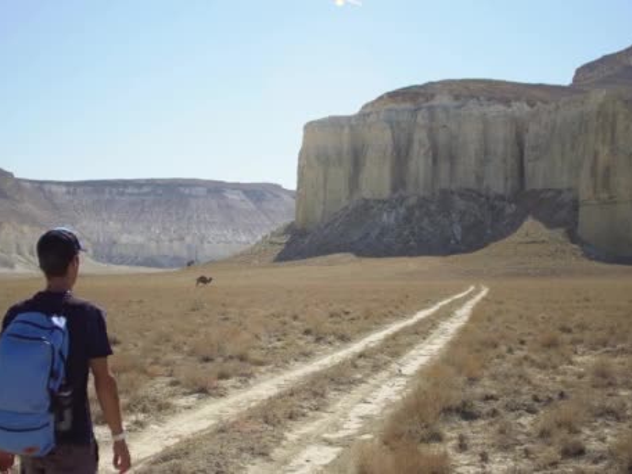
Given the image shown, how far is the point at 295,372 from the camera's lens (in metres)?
12.6

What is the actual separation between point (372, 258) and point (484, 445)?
223ft

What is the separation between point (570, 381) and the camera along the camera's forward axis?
11558 mm

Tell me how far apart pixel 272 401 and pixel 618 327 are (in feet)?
43.3

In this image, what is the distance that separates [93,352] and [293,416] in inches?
227

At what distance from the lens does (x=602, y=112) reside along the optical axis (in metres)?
73.2

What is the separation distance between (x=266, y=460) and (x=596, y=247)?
6998cm

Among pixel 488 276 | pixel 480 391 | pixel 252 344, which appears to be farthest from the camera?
pixel 488 276

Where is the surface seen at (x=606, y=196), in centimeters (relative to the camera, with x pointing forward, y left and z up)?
(7154, -3153, 444)

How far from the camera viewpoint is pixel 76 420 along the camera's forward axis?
3.45m

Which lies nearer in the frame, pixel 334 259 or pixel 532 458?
pixel 532 458

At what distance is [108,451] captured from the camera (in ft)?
23.8

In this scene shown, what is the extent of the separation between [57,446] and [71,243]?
44.6 inches

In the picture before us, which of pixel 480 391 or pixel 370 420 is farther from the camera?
pixel 480 391

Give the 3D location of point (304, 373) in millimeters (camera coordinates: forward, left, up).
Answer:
(12277, 229, -2611)

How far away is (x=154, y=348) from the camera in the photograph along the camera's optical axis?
1498 centimetres

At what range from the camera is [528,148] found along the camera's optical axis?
7945 centimetres

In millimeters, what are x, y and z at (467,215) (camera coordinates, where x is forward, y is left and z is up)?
(78700, -18309, 2588)

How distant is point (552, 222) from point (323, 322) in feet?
193

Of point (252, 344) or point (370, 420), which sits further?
point (252, 344)

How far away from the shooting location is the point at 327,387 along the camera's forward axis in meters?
10.9

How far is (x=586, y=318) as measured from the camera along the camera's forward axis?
71.5ft

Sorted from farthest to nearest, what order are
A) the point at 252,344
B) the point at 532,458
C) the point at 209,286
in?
the point at 209,286, the point at 252,344, the point at 532,458
